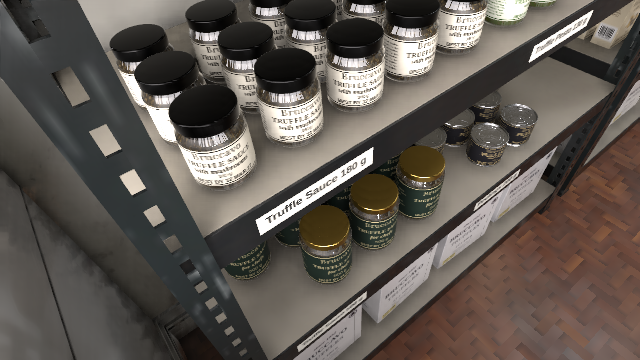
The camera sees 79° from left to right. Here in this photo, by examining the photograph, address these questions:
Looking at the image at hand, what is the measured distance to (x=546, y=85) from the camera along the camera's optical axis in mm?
1007

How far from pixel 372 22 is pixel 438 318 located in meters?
0.960

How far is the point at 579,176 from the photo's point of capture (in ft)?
4.716

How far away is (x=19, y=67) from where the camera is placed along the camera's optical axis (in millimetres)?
185

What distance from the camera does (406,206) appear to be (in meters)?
0.734

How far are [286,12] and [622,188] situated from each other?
147.8cm

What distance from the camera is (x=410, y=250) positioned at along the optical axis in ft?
2.355

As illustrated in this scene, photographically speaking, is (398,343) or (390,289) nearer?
(390,289)

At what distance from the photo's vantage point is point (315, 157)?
1.309 feet

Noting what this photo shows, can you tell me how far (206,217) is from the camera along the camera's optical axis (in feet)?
1.174

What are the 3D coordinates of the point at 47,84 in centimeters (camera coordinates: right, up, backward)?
(-13.6, 4.8, -19.6)

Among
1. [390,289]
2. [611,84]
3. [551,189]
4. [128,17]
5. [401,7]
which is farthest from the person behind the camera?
[551,189]

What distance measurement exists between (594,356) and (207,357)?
1045 millimetres

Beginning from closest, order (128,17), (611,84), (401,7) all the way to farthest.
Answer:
(401,7), (128,17), (611,84)

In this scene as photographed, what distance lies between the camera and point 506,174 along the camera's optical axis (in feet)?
2.693

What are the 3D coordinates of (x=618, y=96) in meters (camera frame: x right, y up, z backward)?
(0.813, 0.228, -1.068)

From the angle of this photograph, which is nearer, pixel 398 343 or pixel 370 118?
pixel 370 118

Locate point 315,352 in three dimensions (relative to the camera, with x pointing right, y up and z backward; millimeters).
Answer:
(-10, -378, -858)

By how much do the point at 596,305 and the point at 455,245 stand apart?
45.7 cm

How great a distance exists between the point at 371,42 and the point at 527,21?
303 millimetres

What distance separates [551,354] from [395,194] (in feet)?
2.539

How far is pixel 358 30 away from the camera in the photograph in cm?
40.0

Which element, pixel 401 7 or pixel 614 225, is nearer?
pixel 401 7
